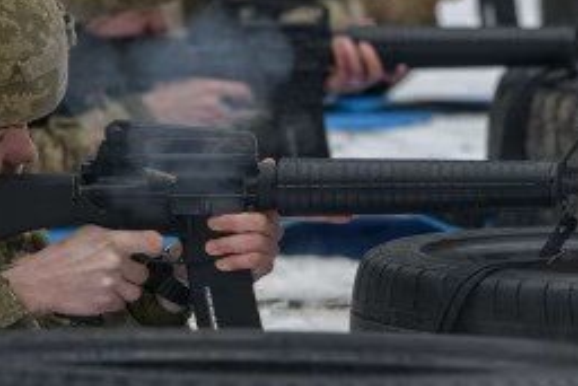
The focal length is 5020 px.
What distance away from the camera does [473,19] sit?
22996 mm

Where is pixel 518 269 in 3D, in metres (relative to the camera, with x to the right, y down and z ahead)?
(0.39, 0.13, 8.59)

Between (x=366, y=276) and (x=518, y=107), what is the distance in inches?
183

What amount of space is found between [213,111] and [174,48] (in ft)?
0.63

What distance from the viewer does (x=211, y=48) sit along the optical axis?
523 inches

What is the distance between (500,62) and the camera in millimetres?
14219

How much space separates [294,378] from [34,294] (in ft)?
7.98

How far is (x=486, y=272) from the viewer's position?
8.18 m

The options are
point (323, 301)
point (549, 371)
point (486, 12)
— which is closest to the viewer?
point (549, 371)

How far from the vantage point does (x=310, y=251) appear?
12795 mm

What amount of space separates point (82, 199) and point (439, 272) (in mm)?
661

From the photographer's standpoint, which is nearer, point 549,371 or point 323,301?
point 549,371

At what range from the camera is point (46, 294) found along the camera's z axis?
8.13 metres

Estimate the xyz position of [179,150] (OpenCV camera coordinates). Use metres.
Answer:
(-0.18, -0.07, 8.18)

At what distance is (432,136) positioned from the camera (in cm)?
1651

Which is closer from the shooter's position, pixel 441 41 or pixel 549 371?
pixel 549 371

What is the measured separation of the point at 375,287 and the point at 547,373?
267cm

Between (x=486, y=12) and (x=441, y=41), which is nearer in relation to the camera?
(x=441, y=41)

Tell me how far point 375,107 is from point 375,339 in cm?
1118

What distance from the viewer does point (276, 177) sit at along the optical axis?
8.10 meters

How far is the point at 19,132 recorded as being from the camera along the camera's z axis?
27.1 feet

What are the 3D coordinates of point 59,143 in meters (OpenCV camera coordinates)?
(-0.53, -0.12, 11.68)

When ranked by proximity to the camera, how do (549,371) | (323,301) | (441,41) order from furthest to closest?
(441,41) > (323,301) > (549,371)
